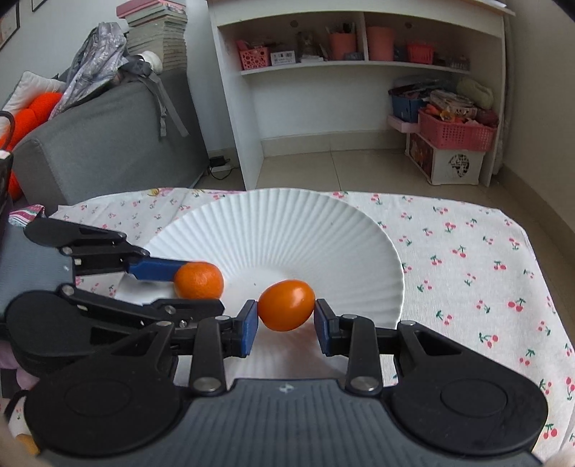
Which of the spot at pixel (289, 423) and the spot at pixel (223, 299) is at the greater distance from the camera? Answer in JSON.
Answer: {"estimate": "spot at pixel (223, 299)"}
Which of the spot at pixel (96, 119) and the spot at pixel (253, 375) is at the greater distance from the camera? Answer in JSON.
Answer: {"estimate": "spot at pixel (96, 119)"}
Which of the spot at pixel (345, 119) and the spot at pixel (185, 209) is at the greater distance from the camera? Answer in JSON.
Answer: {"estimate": "spot at pixel (345, 119)"}
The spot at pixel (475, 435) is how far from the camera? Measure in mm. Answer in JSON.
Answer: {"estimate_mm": 32}
